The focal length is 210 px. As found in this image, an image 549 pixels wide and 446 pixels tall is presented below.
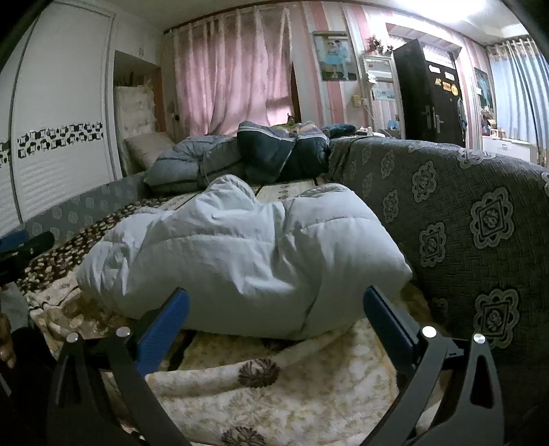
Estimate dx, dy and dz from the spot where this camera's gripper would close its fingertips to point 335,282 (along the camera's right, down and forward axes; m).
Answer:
(0.062, 0.023, 0.084)

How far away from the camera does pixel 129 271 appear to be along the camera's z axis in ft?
0.939

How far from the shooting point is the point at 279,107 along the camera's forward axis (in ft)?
6.901

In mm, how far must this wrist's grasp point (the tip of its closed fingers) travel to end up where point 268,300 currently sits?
108

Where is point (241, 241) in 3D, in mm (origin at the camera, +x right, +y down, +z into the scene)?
(-44, 20, 266)

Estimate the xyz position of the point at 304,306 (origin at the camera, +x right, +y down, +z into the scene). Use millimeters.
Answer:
(33, 92, 226)

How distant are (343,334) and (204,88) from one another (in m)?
2.522

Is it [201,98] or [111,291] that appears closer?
[111,291]

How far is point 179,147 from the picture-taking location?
149.9 centimetres

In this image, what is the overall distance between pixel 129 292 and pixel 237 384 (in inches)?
8.17

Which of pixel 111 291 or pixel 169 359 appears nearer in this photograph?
pixel 169 359

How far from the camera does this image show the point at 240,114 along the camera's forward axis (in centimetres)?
202.0

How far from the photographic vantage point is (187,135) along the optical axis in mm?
2143

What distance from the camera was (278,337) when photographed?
0.240 m

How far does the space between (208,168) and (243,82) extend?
126.5 cm

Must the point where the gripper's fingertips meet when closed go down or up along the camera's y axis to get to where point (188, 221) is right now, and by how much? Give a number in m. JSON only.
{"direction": "up", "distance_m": 0.042}

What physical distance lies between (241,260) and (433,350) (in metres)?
0.223

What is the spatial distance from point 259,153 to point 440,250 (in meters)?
1.094

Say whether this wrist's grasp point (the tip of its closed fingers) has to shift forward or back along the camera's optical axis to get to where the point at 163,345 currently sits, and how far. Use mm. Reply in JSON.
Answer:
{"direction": "back", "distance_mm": 54}

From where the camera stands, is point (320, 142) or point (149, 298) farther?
point (320, 142)

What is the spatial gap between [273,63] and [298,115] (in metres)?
0.680

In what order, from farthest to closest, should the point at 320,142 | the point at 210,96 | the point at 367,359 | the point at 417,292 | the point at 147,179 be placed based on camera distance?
the point at 210,96
the point at 147,179
the point at 320,142
the point at 417,292
the point at 367,359

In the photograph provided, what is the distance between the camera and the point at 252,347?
0.245 metres

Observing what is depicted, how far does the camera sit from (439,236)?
25.9cm

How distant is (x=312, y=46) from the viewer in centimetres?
168.8

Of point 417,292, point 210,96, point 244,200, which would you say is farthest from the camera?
point 210,96

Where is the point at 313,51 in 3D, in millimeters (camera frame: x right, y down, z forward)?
(412, -1922, 1715)
